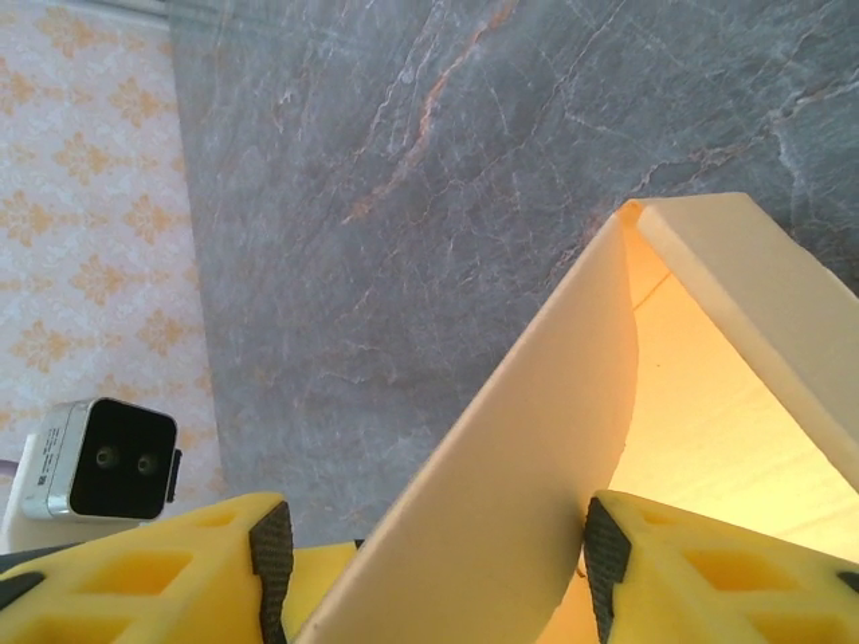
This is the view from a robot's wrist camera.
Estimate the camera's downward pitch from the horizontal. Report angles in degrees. about 37 degrees
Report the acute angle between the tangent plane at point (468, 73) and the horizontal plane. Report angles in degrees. about 0 degrees
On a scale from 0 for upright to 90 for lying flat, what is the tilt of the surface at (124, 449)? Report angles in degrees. about 30 degrees
